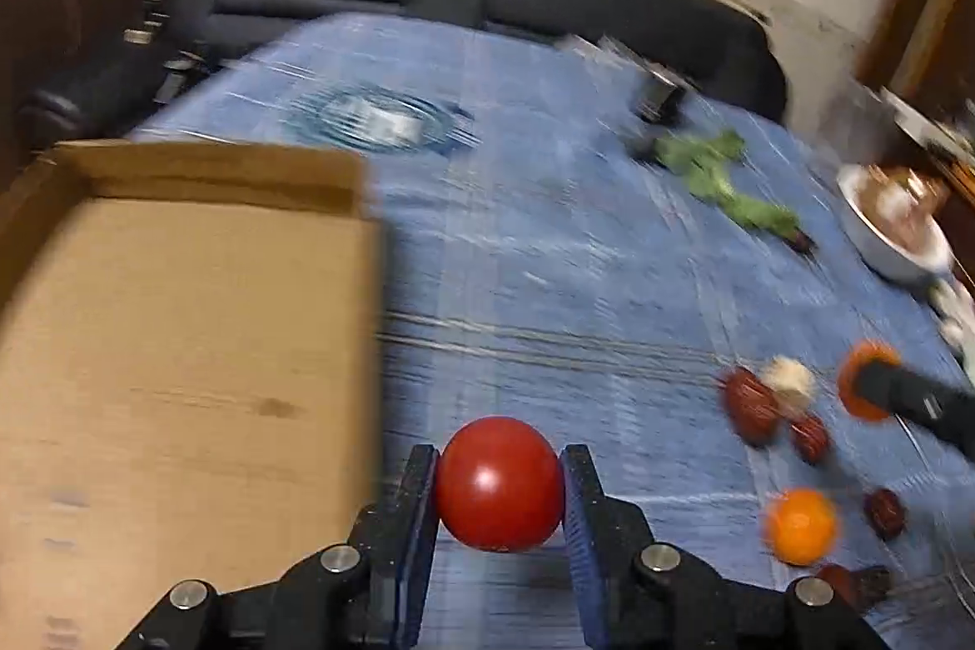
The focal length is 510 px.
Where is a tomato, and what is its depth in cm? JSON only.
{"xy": [500, 477], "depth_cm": 10.2}
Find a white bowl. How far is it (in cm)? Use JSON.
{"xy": [902, 267], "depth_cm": 38.3}
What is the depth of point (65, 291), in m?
0.194
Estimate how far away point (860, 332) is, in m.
0.324
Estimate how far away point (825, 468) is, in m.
0.234
